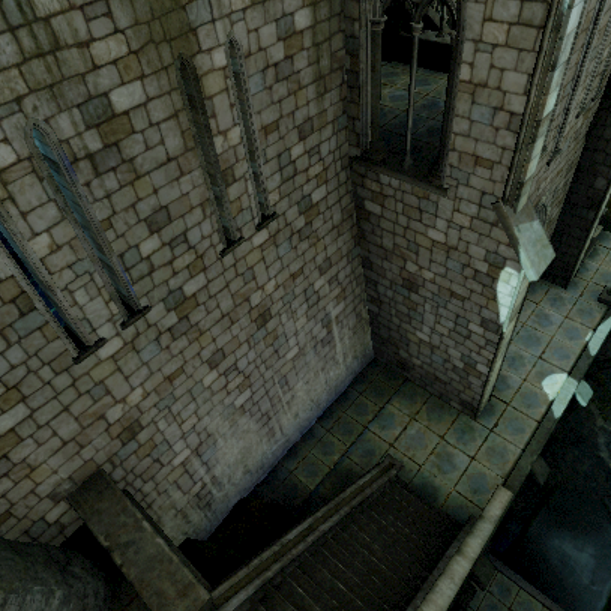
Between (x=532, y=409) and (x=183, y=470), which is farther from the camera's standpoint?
(x=532, y=409)

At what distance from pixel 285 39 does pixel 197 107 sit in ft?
6.81

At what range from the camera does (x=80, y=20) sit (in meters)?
5.59

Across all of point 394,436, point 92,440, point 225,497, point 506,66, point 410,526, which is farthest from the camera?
point 394,436

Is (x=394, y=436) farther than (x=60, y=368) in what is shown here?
Yes

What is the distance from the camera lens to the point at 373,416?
47.7 feet

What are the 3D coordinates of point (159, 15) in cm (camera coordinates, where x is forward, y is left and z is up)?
(627, 194, 387)

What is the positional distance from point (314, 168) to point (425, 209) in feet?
8.52

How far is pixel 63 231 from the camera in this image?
263 inches

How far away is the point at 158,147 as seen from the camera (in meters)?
7.18

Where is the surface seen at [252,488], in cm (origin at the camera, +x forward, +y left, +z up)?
(1342, 143, -499)

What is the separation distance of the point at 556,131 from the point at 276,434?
1024 cm

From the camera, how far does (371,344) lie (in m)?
15.5

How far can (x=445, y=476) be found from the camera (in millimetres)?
13263

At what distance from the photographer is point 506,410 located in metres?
14.3

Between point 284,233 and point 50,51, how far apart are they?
5693 mm

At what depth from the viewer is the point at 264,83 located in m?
8.17

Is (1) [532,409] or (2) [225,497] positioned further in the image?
(1) [532,409]

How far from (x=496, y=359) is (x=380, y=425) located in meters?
4.15

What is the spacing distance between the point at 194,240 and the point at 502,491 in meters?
9.19

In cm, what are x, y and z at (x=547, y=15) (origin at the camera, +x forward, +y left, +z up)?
(668, -347, 416)

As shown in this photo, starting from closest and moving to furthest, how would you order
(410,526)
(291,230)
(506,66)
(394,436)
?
1. (506,66)
2. (291,230)
3. (410,526)
4. (394,436)

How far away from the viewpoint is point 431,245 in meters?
11.0
